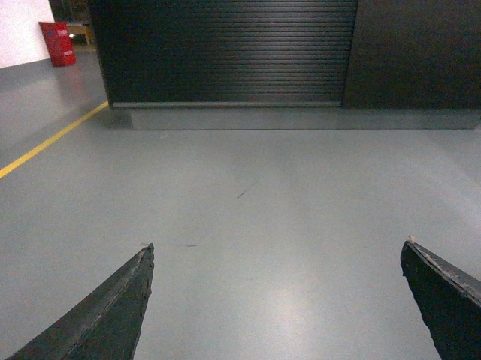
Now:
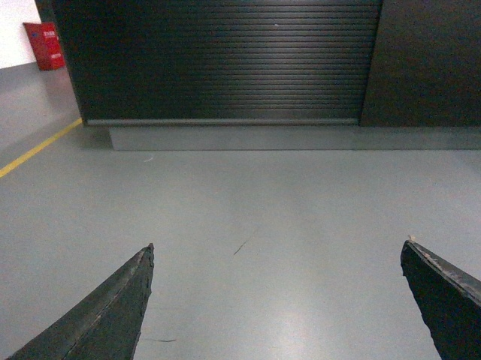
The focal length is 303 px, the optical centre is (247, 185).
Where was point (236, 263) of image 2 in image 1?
[238, 207]
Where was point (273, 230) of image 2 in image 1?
[268, 187]
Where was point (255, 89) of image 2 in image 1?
[253, 77]
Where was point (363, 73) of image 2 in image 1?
[343, 63]
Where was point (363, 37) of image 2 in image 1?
[342, 33]
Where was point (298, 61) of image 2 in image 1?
[289, 53]
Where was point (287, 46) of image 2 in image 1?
[279, 40]
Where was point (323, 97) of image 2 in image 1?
[310, 84]
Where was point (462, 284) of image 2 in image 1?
on the gripper
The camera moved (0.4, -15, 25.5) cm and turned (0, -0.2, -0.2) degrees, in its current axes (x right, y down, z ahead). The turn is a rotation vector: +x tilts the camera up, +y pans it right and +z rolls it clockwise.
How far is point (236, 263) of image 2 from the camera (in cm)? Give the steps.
Match in image 1: (238, 207)
Lens distortion: small
With the camera's turn undone = (238, 207) rotated by (0, 0.2, 0.2) degrees = (239, 207)
Parallax in y = 207 - 263 = -56 px
Pixels from centre = 207 - 185 = 22 px
Depth = (focal length × move down - pixels from centre × move ahead) / parallax = (303 × (-15) - 22 × 25.5) / (-56) = (-4545 - 561) / (-56) = -5106 / (-56) = 91.2 cm
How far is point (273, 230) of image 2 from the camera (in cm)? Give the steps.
Match in image 1: (268, 187)
Lens distortion: small
With the camera's turn undone = (268, 187) rotated by (0, 0.2, 0.2) degrees = (269, 187)
Parallax in y = 187 - 230 = -43 px
Pixels from centre = 187 - 185 = 2 px
Depth = (focal length × move down - pixels from centre × move ahead) / parallax = (303 × (-15) - 2 × 25.5) / (-43) = (-4545 - 51) / (-43) = -4596 / (-43) = 106.9 cm
